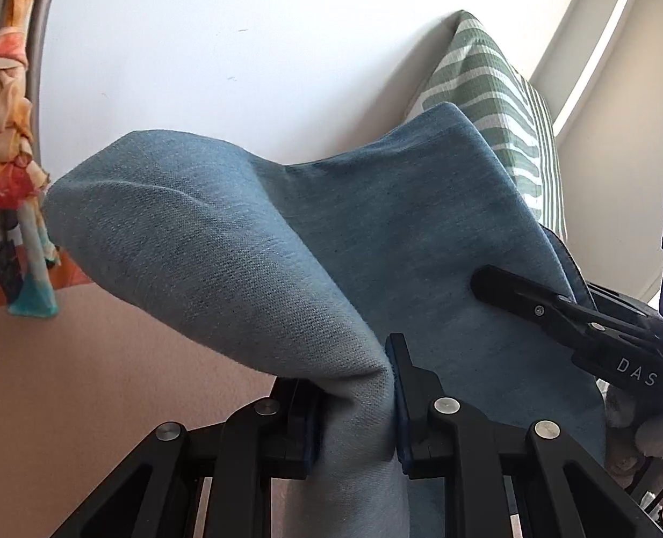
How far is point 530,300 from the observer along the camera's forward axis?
0.130 meters

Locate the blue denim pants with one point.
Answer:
[267, 245]

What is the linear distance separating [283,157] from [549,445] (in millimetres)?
443

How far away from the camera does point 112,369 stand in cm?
21.5

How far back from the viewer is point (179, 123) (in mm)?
302

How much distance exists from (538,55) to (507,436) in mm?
1025

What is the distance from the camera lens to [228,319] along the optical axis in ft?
0.248

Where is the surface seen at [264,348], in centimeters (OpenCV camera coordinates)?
(-1.6, 1.9, 7.8)

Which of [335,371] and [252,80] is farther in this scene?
[252,80]

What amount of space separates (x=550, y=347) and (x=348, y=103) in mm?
415

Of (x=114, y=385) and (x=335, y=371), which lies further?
(x=114, y=385)

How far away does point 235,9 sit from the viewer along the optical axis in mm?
242

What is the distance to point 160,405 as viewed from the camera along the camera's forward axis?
0.704 feet

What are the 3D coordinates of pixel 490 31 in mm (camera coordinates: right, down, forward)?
(311, -479, 479)

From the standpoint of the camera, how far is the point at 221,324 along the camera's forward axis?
76 millimetres

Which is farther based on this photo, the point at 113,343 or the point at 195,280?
the point at 113,343

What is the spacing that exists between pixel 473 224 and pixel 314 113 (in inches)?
13.18

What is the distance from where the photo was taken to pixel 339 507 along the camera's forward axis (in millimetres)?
77
